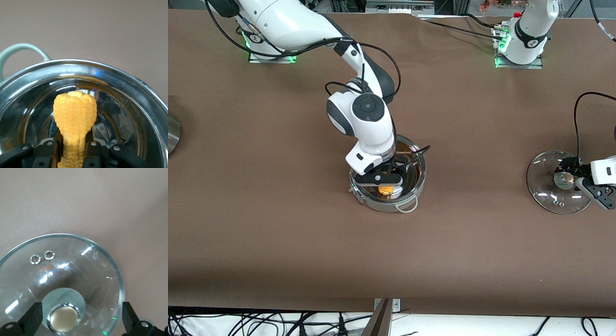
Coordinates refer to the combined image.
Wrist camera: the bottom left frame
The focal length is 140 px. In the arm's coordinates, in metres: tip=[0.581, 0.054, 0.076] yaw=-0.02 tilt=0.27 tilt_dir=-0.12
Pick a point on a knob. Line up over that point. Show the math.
Knob: at (63, 318)
Going straight down, the gripper lands at: (73, 283)
Gap right in the image: about -0.022 m
Gap up in the image: about -0.029 m
Image right, in the arm's axes = (cos(yaw), sin(yaw)) = (cos(-0.02), sin(-0.02)) = (1.000, -0.020)
Image up, in the arm's axes = (-sin(yaw), cos(yaw)) = (0.020, 1.000)
Move = gap right * image right + gap up * image up = -0.022 * (1.000, -0.020) + (-0.029) * (0.020, 1.000) = (-0.023, -0.029) m
Target = tip + move = (0.581, 0.054) + (-0.023, -0.029) = (0.558, 0.025) m
Distance to move = sqrt((-0.023)^2 + (-0.029)^2) = 0.037 m
Already lined up (within 0.02 m)? 0.037 >= 0.02, so no
